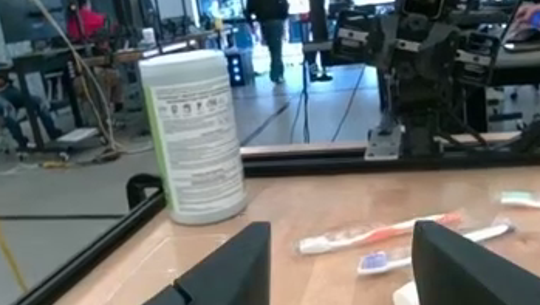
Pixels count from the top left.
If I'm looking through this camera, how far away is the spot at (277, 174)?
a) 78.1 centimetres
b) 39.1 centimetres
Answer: a)
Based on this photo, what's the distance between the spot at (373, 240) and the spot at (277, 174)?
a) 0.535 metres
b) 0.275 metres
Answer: b)
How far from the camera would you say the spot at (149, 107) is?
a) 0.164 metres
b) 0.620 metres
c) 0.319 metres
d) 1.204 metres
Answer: b)
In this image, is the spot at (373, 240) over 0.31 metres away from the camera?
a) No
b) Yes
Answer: b)
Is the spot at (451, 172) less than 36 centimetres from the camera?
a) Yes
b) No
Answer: b)
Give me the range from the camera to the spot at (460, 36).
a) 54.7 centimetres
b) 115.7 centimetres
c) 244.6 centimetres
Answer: a)
